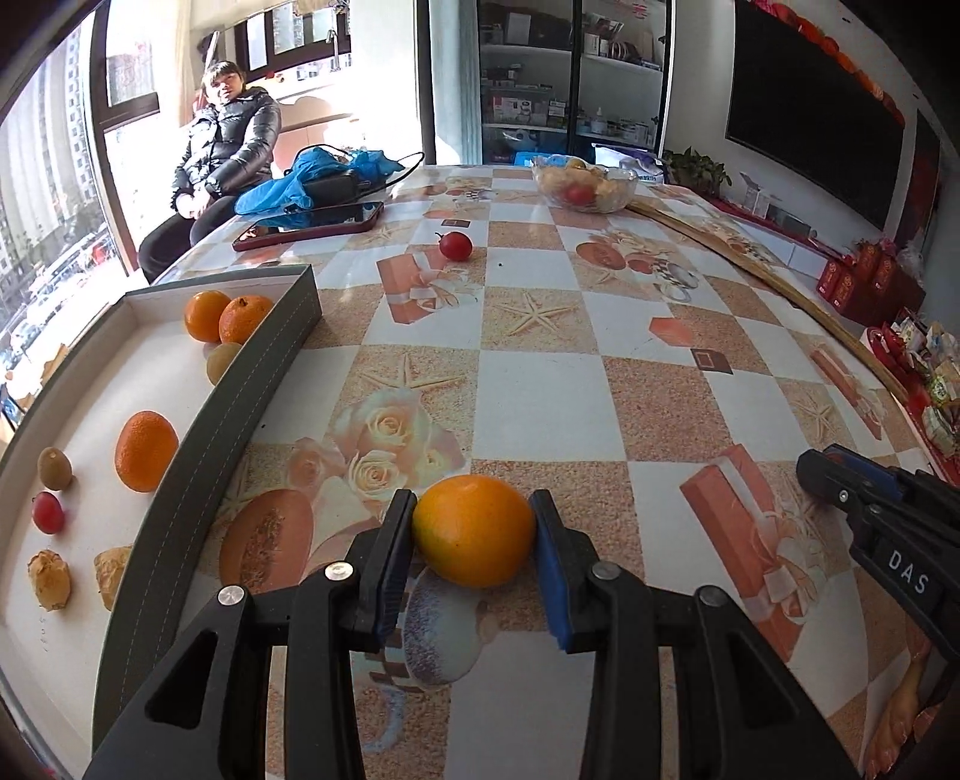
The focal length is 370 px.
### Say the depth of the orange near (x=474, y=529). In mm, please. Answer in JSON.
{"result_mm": 91}

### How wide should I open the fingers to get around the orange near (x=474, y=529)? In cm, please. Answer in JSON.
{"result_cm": 3.4}

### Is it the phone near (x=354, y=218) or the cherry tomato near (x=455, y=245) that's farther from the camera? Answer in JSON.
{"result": "phone"}

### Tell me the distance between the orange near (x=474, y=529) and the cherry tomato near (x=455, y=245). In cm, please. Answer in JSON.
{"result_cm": 21.0}

